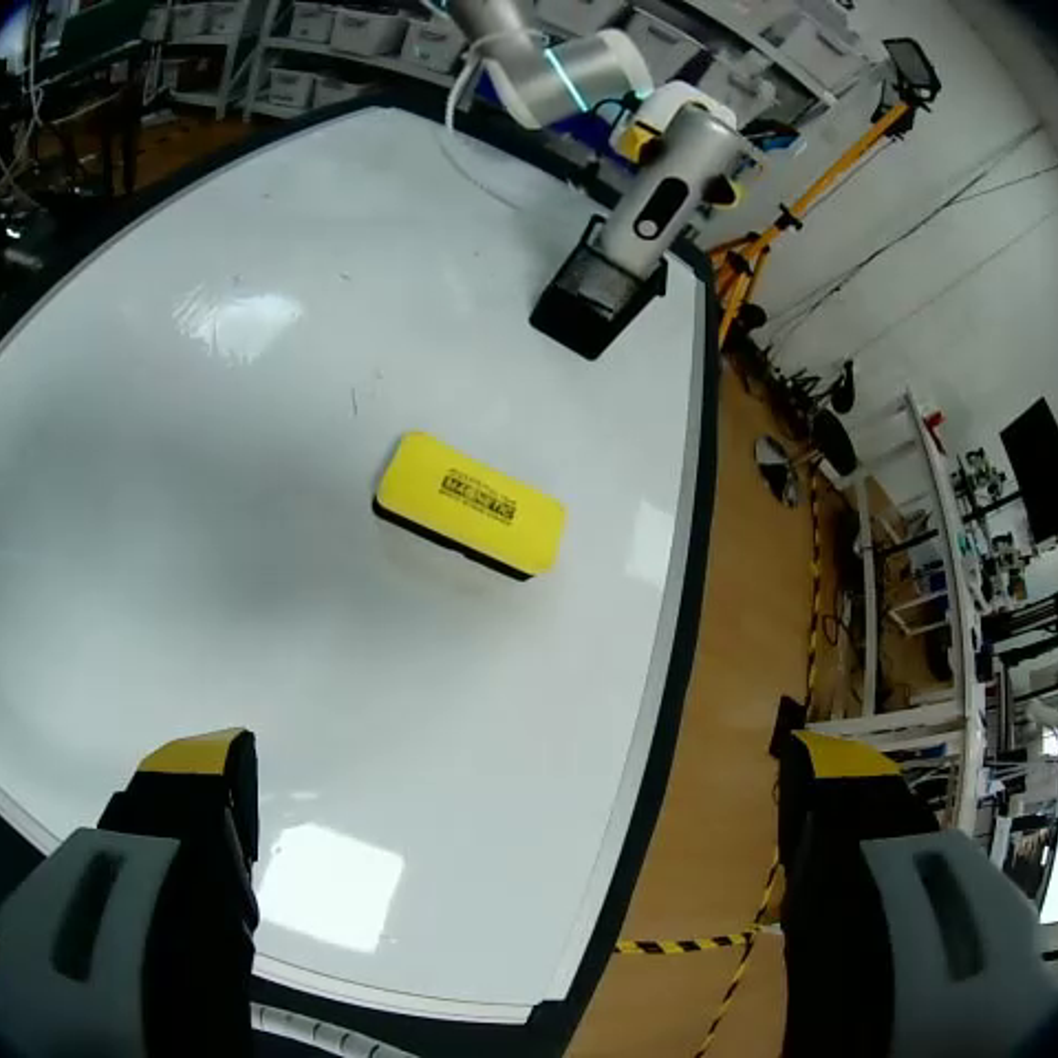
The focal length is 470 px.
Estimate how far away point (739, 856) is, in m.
1.17
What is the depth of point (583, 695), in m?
0.28
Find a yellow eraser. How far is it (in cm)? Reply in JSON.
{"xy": [435, 494], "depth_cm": 25.4}
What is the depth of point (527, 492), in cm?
28.0
